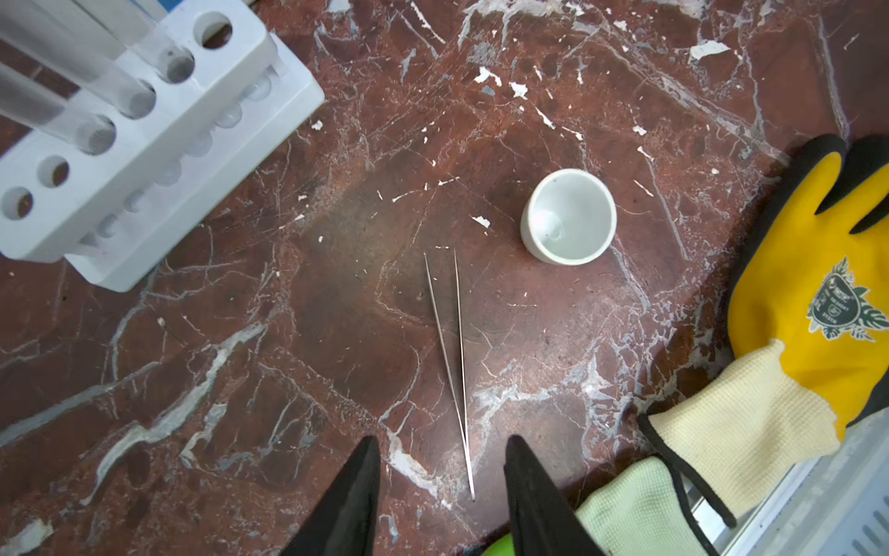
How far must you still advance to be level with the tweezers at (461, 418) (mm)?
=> ~68 mm
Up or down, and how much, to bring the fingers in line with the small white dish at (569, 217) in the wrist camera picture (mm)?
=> Up: 37 mm
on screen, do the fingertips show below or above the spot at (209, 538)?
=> Above
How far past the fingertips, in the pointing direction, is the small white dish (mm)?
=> ~108 mm
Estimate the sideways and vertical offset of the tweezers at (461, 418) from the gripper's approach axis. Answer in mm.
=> Right: 13 mm; down: 64 mm
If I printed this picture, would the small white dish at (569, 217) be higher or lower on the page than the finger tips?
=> Higher
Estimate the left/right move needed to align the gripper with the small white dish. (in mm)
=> Right: 73 mm
